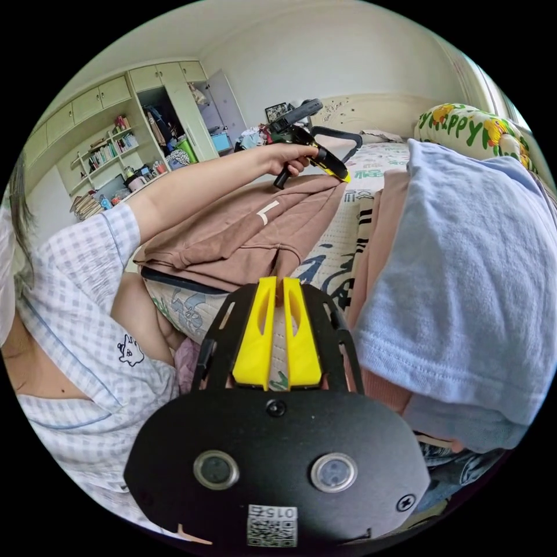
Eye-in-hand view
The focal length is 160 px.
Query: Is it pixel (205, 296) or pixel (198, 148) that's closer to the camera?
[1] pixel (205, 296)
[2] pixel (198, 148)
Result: [1] pixel (205, 296)
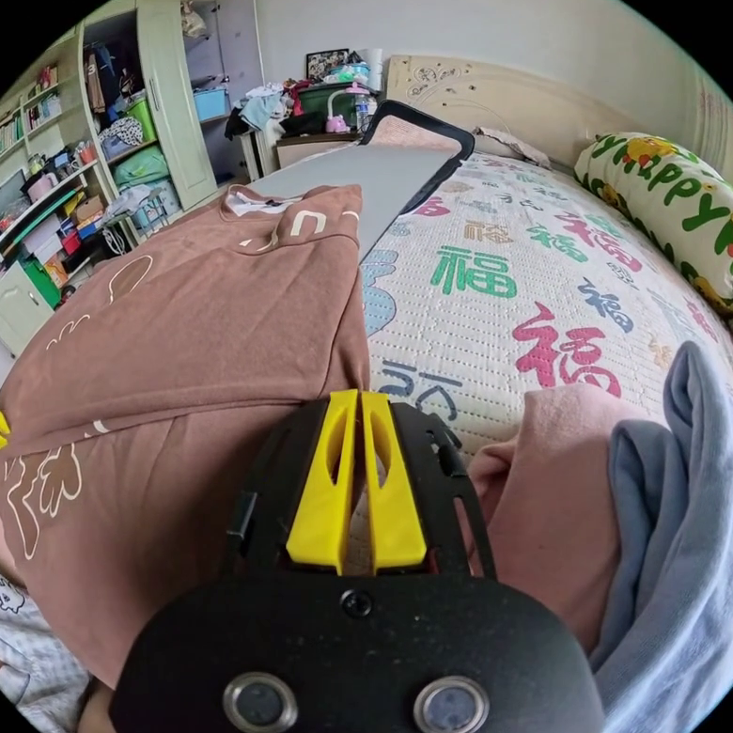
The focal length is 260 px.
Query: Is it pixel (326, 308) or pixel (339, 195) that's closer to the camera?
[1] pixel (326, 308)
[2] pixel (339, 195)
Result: [1] pixel (326, 308)
